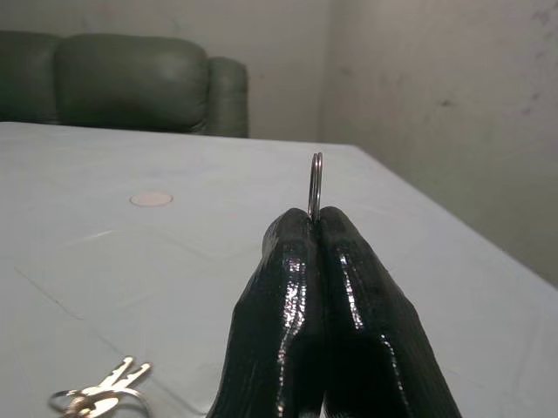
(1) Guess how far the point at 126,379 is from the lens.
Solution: About 0.192 meters from the camera.
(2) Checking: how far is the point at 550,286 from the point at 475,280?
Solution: About 0.065 meters apart.
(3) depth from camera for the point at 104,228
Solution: Roughly 0.357 meters.
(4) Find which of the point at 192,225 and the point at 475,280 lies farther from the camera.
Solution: I think the point at 192,225.
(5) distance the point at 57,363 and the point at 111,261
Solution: That's roughly 0.113 meters.
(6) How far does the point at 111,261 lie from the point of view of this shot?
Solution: Somewhere near 0.302 meters.
